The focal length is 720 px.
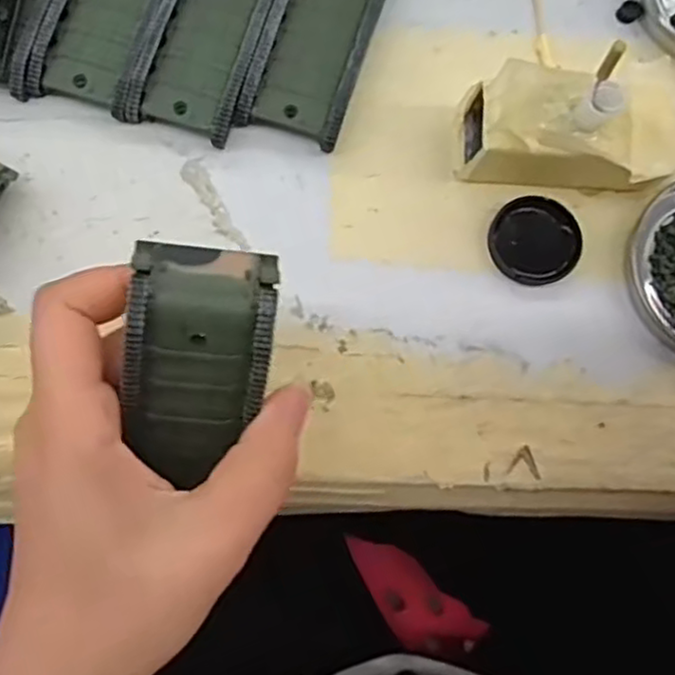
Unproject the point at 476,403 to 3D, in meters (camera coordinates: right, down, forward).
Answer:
(0.052, 0.025, 0.292)

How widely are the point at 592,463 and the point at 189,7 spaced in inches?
9.67

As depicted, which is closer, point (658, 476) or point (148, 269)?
point (148, 269)

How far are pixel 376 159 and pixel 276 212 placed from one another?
1.92 inches

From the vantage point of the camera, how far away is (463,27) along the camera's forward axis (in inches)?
12.58

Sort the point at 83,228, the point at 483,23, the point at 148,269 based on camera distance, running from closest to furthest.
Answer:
1. the point at 148,269
2. the point at 83,228
3. the point at 483,23

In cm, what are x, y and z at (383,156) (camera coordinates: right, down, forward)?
(1.8, -7.7, 30.5)

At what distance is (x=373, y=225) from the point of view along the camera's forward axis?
0.30 metres

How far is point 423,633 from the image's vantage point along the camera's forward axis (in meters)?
0.58

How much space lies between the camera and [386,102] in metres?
0.31

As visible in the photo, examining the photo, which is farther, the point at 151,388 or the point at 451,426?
the point at 451,426

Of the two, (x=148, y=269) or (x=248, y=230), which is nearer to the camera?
(x=148, y=269)

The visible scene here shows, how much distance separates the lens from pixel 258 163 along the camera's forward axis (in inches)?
11.70

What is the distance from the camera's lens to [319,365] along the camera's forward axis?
285 millimetres

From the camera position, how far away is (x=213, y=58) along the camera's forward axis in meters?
0.28

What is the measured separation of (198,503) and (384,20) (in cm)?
22.5

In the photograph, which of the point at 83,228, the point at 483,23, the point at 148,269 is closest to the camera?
the point at 148,269

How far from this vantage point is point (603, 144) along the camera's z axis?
0.932ft

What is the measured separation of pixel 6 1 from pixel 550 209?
238 millimetres

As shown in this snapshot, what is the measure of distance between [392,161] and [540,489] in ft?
0.47

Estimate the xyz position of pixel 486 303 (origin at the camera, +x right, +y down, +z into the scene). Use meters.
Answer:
(0.058, -0.015, 0.301)

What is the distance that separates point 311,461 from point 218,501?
0.264 ft

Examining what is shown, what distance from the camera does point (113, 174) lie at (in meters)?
0.29
